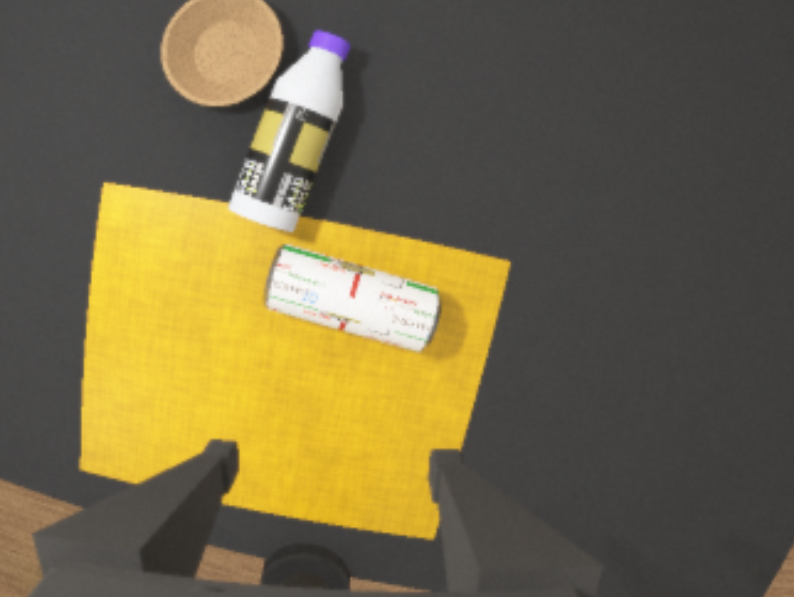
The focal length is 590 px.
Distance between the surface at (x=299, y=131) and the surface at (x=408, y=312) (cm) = 15.6 cm
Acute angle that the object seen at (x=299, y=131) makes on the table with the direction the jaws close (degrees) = 70 degrees
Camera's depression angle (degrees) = 78 degrees
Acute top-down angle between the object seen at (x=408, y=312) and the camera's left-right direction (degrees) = 17 degrees
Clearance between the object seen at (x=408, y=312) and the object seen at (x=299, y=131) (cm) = 1.1 cm
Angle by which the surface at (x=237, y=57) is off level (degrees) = 1 degree
